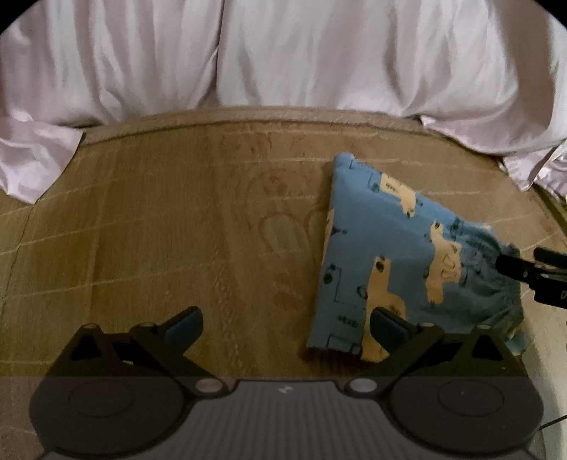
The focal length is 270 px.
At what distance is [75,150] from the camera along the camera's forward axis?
24.5cm

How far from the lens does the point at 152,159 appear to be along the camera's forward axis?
0.258 meters

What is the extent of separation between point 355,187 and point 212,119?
22.6cm

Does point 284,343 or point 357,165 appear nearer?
point 284,343

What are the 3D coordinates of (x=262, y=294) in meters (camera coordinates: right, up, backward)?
(-0.018, -0.036, -0.185)

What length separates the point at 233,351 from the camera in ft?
0.509

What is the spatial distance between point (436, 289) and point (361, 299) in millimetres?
72

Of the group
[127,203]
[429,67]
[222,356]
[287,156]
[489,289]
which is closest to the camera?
[222,356]

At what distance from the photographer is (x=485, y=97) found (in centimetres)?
34.5

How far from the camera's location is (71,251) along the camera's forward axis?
173 mm

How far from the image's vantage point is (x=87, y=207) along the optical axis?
20.4 centimetres

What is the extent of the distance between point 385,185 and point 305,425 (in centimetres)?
23.6

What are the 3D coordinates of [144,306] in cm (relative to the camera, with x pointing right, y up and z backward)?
(-10.1, -4.5, -16.1)

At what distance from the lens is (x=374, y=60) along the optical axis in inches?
13.49

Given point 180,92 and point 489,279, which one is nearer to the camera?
point 489,279

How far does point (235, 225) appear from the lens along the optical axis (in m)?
0.219

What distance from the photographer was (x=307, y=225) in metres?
0.233

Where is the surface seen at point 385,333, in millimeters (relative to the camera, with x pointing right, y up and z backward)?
(48, -44, -116)

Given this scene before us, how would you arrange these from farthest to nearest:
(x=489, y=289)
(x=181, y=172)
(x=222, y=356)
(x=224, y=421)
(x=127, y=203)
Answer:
(x=181, y=172) → (x=127, y=203) → (x=489, y=289) → (x=222, y=356) → (x=224, y=421)

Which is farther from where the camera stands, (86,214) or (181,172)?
(181,172)

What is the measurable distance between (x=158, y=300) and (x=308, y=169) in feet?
0.677

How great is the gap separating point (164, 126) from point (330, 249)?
11.01 inches

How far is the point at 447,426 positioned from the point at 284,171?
0.268 meters
